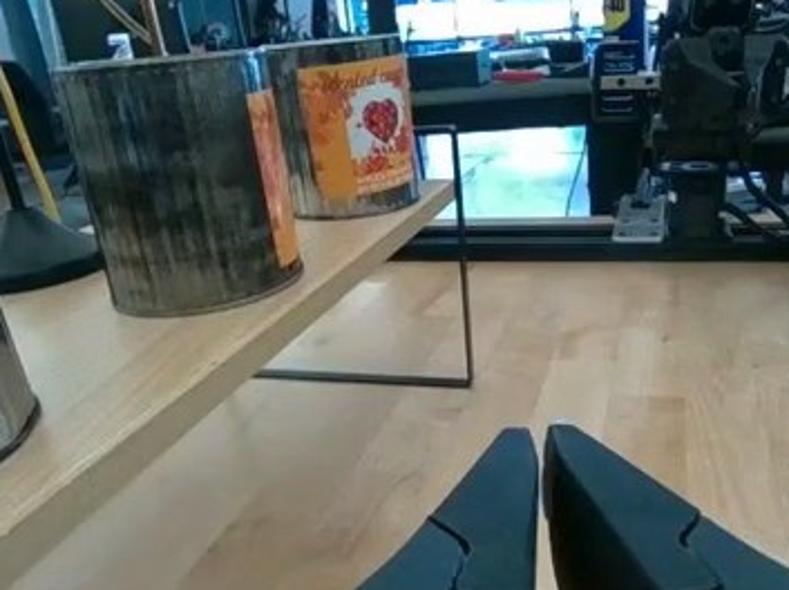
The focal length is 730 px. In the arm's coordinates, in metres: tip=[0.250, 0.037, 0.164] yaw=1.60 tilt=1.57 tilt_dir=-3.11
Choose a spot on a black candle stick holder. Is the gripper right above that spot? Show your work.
Black candle stick holder: at (43, 253)
Going straight down, the gripper lands: below the picture
Gap right in the picture ≈ -0.200 m
Gap up in the picture ≈ 0.215 m
Picture right, in the arm's axes = (cos(yaw), sin(yaw)) = (cos(1.60), sin(1.60)) = (-0.029, 1.000)
Picture up, in the arm's axes = (-sin(yaw), cos(yaw)) = (-1.000, -0.029)
Move = gap right × picture right + gap up × picture up = -0.200 × (-0.029, 1.000) + 0.215 × (-1.000, -0.029) = (-0.209, -0.206) m
Target = tip + move = (0.250, 0.037) + (-0.209, -0.206) = (0.041, -0.169) m
Distance to move = √((-0.209)² + (-0.206)²) = 0.293 m
Lined up (within 0.02 m)? 0.293 ≥ 0.02, so no
